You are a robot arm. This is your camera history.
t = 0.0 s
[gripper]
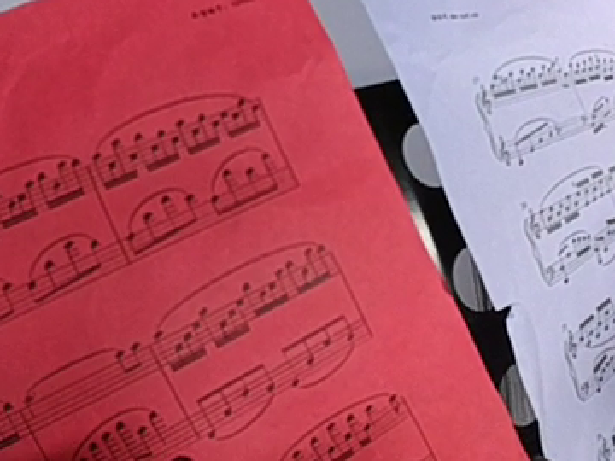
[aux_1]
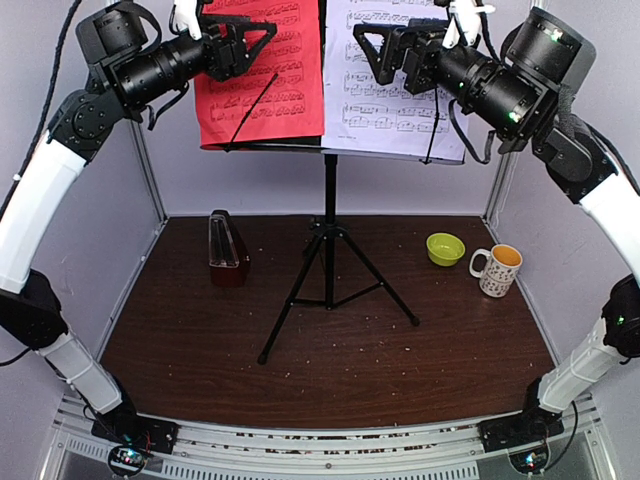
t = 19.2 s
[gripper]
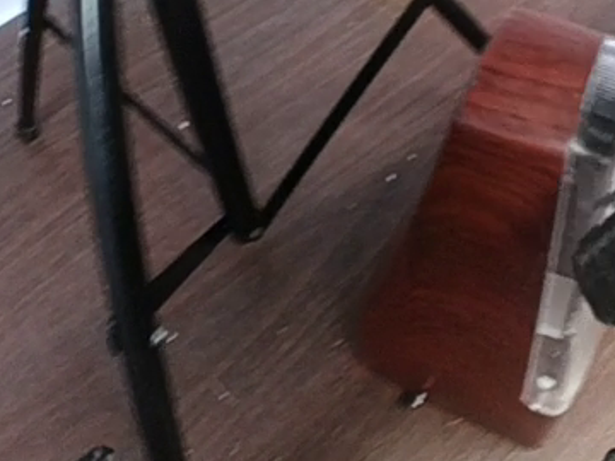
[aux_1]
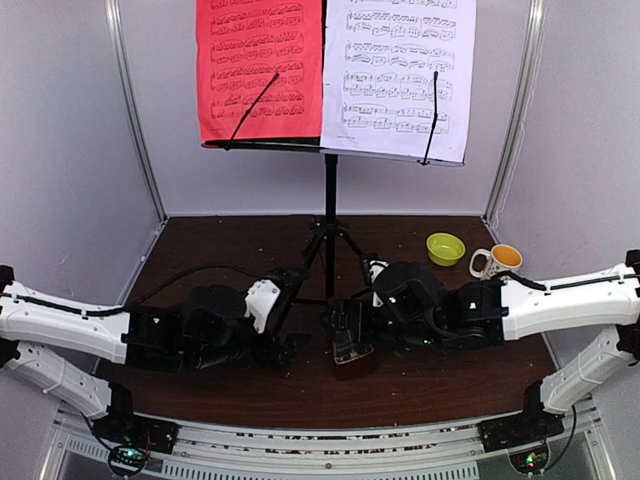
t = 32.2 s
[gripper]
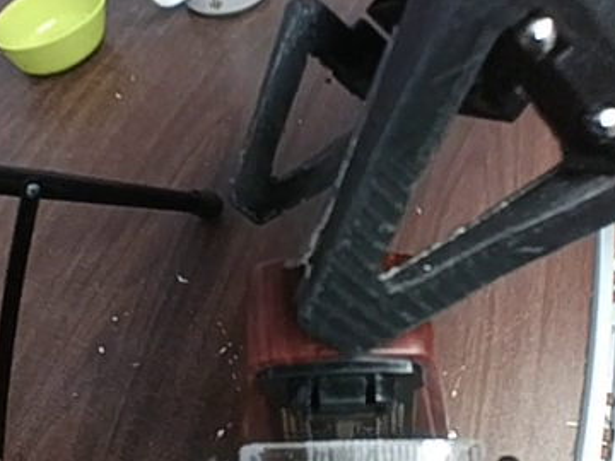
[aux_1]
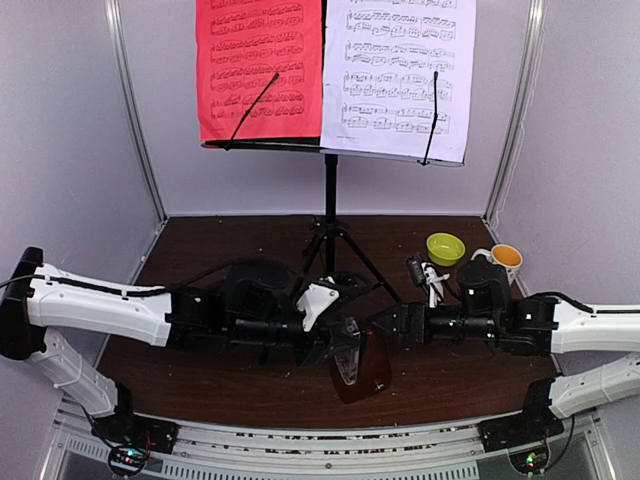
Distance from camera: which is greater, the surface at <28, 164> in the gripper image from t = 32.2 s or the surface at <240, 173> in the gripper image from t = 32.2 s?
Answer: the surface at <28, 164> in the gripper image from t = 32.2 s
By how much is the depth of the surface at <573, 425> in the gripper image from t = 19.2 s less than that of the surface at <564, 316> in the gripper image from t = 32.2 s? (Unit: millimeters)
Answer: 66 millimetres
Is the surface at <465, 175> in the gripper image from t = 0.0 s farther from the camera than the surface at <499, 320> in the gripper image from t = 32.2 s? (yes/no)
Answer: no
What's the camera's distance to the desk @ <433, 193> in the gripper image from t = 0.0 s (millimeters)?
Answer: 174 millimetres
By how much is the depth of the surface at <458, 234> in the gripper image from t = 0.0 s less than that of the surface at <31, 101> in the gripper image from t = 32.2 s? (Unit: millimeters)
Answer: 294 millimetres
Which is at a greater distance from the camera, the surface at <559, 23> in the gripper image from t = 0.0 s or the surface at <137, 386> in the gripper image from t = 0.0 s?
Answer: the surface at <559, 23> in the gripper image from t = 0.0 s
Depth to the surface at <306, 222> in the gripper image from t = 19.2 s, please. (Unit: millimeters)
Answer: 339 millimetres
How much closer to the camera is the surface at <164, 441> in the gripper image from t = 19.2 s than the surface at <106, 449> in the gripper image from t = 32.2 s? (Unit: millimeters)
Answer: 120 millimetres
